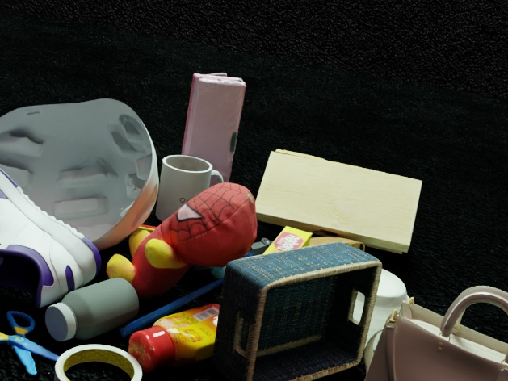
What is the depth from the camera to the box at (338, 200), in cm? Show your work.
Opposite edges: (260, 182), (415, 218)
Physical size across the line of sight ≈ 26.2 cm
Size in pixels = √((415 − 260)² + (218 − 182)²) = 159 px
Focal length ≈ 740 px
Depth = focal length × physical size / size in pixels = 740 × 26.2 / 159 = 121.9 cm
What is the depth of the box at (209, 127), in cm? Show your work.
Opposite edges: (241, 78), (224, 181)
Physical size across the line of sight ≈ 18.2 cm
Size in pixels = √((241 − 224)² + (181 − 78)²) = 104 px
Depth = focal length × physical size / size in pixels = 740 × 18.2 / 104 = 129.5 cm
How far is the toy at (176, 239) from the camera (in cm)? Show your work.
Opposite edges: (110, 278), (251, 193)
Physical size across the line of sight ≈ 21.4 cm
Size in pixels = √((251 − 110)² + (278 − 193)²) = 165 px
Depth = focal length × physical size / size in pixels = 740 × 21.4 / 165 = 96.0 cm
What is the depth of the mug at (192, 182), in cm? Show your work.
Opposite edges: (159, 181), (224, 181)
Physical size across the line of sight ≈ 11.0 cm
Size in pixels = 224 − 159 = 65 px
Depth = focal length × physical size / size in pixels = 740 × 11.0 / 65 = 125.2 cm
